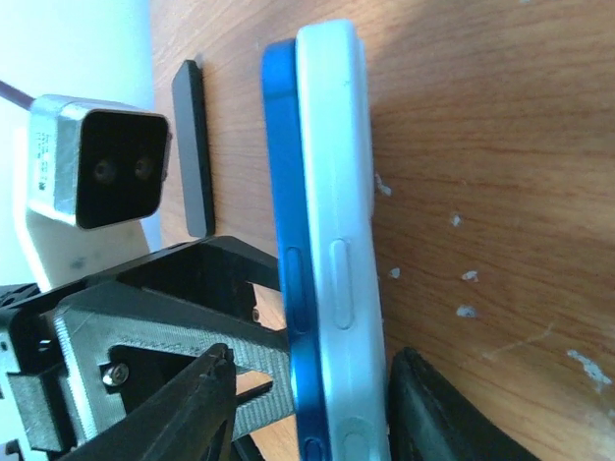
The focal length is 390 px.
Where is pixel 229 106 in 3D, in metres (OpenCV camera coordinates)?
(-0.054, -0.086, 0.266)

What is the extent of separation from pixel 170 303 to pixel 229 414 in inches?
1.65

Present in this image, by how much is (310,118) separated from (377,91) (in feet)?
0.23

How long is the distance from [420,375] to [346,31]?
0.07 meters

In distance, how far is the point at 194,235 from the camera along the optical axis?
13.85 inches

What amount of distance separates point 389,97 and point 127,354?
0.393 ft

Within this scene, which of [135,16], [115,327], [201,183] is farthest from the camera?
[135,16]

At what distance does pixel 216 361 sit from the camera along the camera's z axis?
8.3 cm

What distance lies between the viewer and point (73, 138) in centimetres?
12.2

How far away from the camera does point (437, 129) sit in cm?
11.6

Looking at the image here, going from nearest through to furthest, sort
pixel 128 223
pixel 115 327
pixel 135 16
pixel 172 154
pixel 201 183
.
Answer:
pixel 115 327, pixel 128 223, pixel 201 183, pixel 172 154, pixel 135 16

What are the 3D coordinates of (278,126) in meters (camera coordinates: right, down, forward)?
(-0.006, -0.021, 0.079)

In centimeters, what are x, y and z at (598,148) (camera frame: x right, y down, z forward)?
(6.2, -1.7, 8.0)

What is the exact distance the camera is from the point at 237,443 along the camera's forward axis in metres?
0.31

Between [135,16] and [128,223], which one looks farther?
[135,16]

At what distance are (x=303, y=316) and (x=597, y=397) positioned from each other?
2.69 inches

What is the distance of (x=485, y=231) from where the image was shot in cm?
10.5

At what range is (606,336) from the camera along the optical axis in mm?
82

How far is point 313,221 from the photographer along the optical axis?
7.6 centimetres

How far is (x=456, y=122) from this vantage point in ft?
0.36

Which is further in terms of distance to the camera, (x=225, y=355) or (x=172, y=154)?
(x=172, y=154)

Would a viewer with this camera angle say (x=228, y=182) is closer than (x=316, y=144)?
No

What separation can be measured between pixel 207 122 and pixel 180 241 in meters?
0.18
